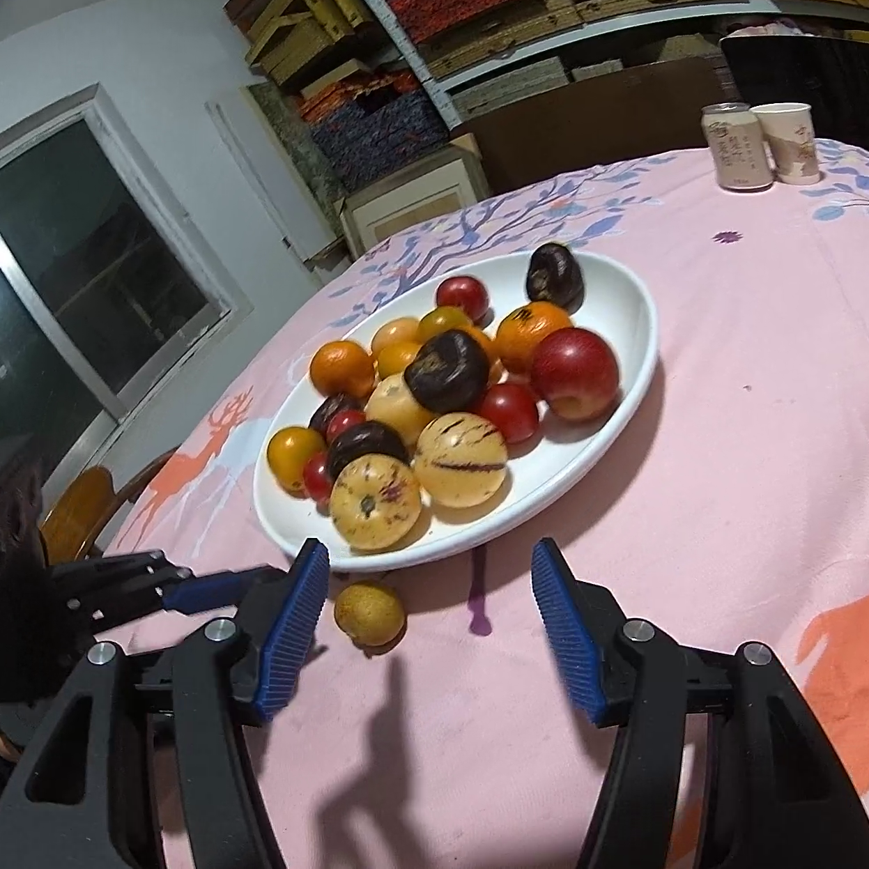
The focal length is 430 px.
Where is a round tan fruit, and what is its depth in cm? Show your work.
Position in the image: (377, 496)
Edge pixels: (340, 535), (408, 467)
Size in pixels = √((408 - 340)² + (535 - 467)²) = 96 px
Real size ≈ 4.2 cm
Distance = focal length × real size / size in pixels = 430 × 4.2 / 96 = 18.8 cm
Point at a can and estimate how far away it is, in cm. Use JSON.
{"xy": [733, 131], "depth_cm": 25.2}
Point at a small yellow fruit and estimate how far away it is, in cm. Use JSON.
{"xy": [368, 612], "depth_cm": 15.8}
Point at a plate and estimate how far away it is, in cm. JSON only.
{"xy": [621, 310], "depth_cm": 21.3}
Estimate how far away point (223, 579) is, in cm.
18.0
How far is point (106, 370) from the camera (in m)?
1.080
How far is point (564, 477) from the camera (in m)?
0.140
